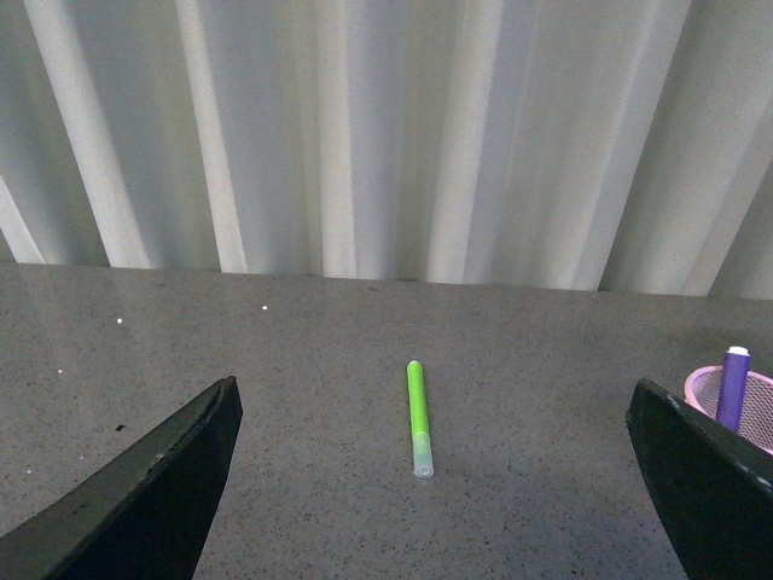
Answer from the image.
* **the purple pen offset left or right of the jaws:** 10.4 in right
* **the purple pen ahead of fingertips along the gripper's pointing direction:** 8.6 in
